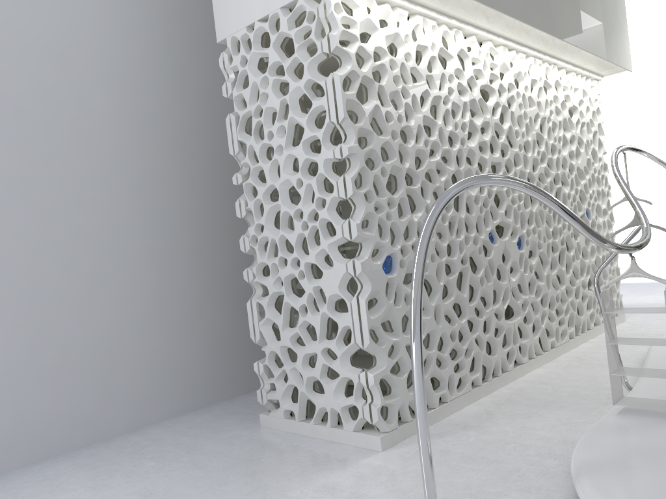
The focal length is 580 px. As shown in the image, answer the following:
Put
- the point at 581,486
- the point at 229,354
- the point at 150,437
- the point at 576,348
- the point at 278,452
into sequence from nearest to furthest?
the point at 581,486 → the point at 278,452 → the point at 150,437 → the point at 229,354 → the point at 576,348

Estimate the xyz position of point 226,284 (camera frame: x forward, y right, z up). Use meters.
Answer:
(5.74, -1.07, -0.35)

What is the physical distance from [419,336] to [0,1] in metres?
4.13

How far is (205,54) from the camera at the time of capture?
5775 millimetres

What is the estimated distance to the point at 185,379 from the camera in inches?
210

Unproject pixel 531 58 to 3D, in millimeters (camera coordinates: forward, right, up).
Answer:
(5960, 2046, 1979)

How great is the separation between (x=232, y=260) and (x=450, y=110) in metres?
2.58

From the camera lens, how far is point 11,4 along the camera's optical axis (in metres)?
4.49

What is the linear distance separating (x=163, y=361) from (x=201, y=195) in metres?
1.62

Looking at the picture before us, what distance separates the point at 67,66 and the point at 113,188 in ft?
3.46

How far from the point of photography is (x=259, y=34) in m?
4.33

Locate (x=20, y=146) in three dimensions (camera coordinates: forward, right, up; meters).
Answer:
(4.46, -2.42, 0.80)

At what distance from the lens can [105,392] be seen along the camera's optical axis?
4.79 metres

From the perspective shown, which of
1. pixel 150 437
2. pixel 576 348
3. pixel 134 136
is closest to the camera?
pixel 150 437

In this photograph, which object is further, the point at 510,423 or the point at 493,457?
the point at 510,423

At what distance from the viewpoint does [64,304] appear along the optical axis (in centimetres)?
461

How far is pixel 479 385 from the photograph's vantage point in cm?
477

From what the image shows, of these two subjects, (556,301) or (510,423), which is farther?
(556,301)

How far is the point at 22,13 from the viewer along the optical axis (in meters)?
4.54

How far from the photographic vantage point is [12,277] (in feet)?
14.3

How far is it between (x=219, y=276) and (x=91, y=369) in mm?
1481

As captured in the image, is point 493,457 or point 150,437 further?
point 150,437

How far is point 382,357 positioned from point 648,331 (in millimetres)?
4265
